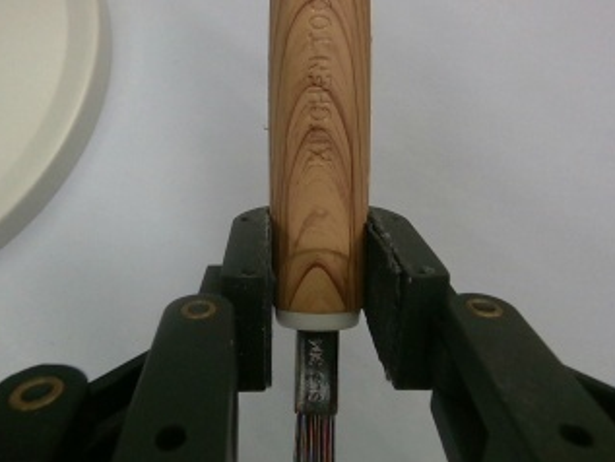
(1) hey which is further back, the spot at x=66, y=24 or the spot at x=291, y=61
A) the spot at x=291, y=61
B) the spot at x=66, y=24
Solution: B)
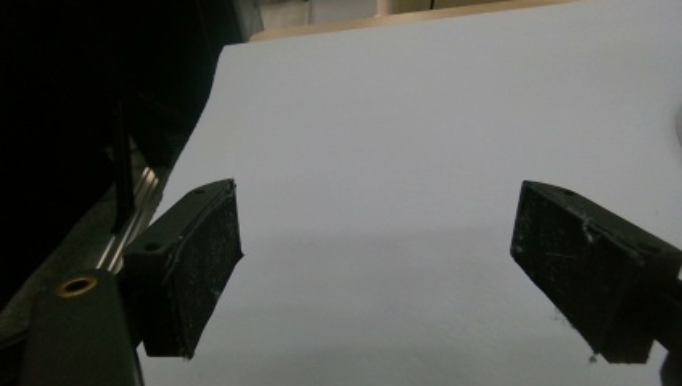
(2) hey which is further back, the spot at x=229, y=166 or the spot at x=399, y=205
A) the spot at x=229, y=166
B) the spot at x=399, y=205
Solution: A)
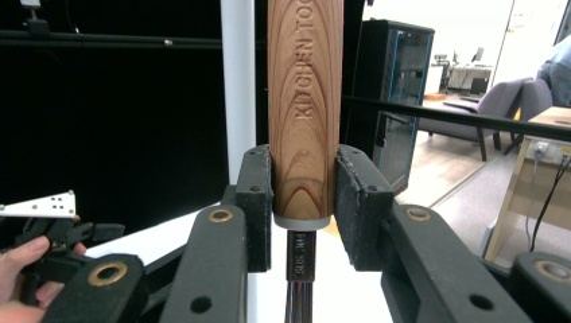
(3) hey which is further back, the spot at x=124, y=181 or the spot at x=494, y=253
A) the spot at x=494, y=253
B) the spot at x=124, y=181
Solution: A)
